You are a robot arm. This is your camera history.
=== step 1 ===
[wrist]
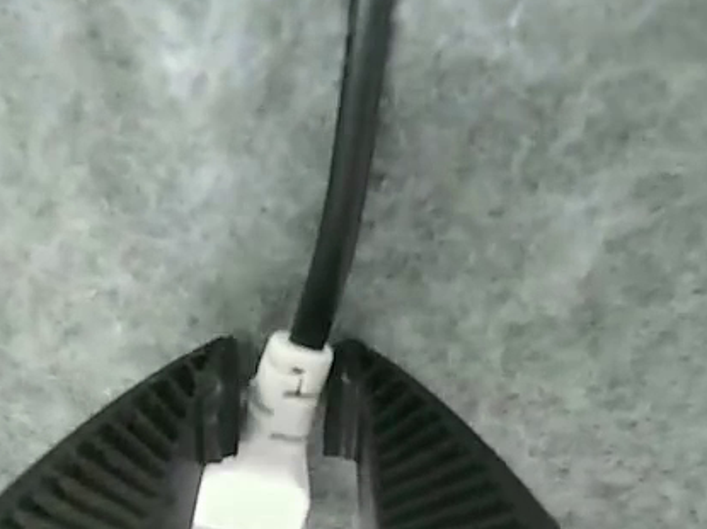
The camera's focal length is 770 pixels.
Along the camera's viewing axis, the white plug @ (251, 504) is 122 millimetres out.
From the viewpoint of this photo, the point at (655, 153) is 112 millimetres away.
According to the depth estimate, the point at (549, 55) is 105 millimetres from the camera.
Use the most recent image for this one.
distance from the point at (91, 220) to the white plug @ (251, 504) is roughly 51 millimetres
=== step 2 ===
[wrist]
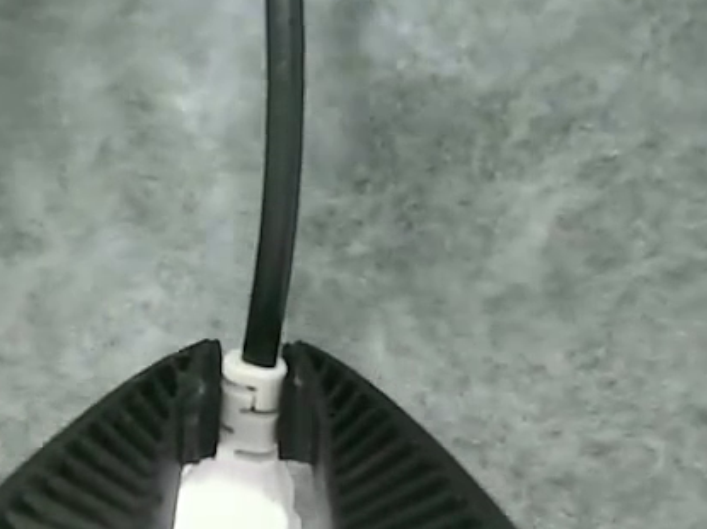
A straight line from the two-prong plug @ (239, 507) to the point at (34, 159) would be 67 millimetres long.
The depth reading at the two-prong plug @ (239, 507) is 126 millimetres.
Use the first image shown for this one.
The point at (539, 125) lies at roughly 109 millimetres from the camera.
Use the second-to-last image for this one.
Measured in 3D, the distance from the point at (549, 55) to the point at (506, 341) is 44 millimetres.
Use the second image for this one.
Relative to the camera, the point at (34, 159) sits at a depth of 124 millimetres.
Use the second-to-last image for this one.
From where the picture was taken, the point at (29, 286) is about 114 millimetres away.
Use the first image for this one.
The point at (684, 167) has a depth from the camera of 113 millimetres.
